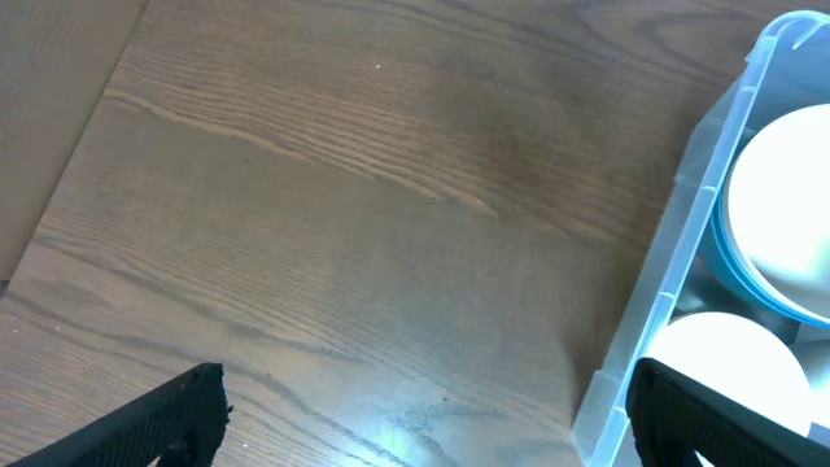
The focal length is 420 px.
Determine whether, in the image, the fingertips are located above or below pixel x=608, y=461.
In the image, the fingertips are above pixel x=608, y=461.
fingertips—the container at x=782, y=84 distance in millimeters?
Distance from the fingertips to the container at x=782, y=84: 438 mm.
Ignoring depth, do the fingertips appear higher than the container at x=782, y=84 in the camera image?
No.
